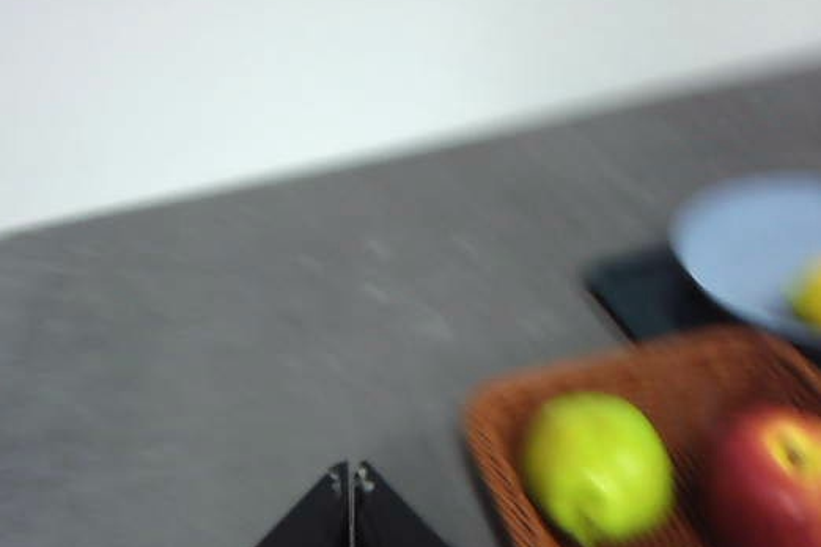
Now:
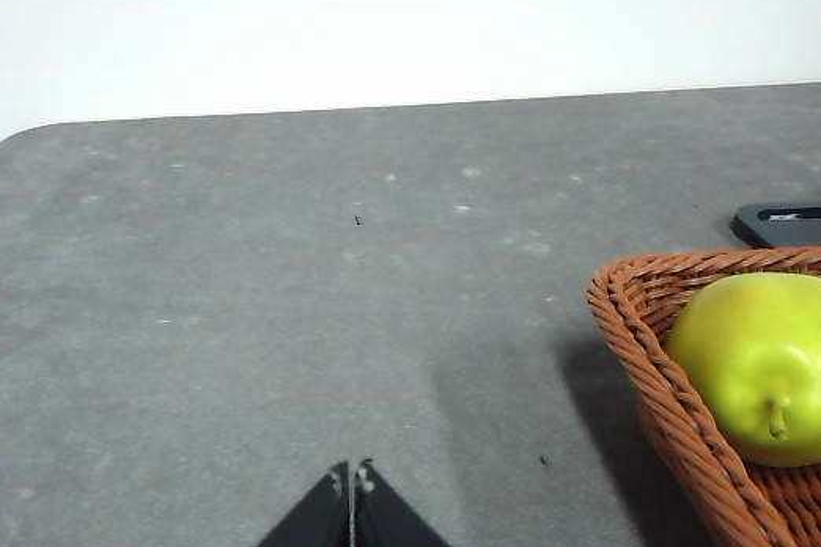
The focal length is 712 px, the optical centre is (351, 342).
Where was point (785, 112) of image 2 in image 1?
[643, 142]
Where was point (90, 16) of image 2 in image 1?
[23, 142]
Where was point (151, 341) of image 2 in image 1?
[137, 472]
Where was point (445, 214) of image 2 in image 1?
[362, 301]
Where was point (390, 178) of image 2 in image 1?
[313, 265]
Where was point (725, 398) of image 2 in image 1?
[549, 504]
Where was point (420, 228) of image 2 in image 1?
[342, 320]
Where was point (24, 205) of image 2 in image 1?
[0, 338]
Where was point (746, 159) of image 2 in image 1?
[606, 206]
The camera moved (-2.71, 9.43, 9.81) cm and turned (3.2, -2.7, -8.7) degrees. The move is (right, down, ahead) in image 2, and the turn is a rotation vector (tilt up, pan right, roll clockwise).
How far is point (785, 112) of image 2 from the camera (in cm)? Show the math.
In image 1: (643, 142)
Lens distortion: small
With the camera's turn undone = (643, 142) rotated by (-3.2, 2.7, 8.7) degrees = (703, 229)
Parallax in y = 229 - 112 = 117 px
Pixels from centre = 229 - 342 = -113 px
Depth = (focal length · move down - pixels from centre · move ahead) / parallax = (712 · 9.43 - (-113) · 9.81) / 117 = (6714.16 - (-1108.53)) / 117 = 7822.69 / 117 = 66.9 cm
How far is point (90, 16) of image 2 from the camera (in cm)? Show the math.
In image 1: (23, 142)
Lens distortion: small
With the camera's turn undone = (23, 142) rotated by (-3.2, 2.7, 8.7) degrees = (97, 145)
Parallax in y = 145 - 16 = 129 px
Pixels from centre = 145 - 342 = -197 px
Depth = (focal length · move down - pixels from centre · move ahead) / parallax = (712 · 9.43 - (-197) · 9.81) / 129 = (6714.16 - (-1932.57)) / 129 = 8646.73 / 129 = 67.0 cm
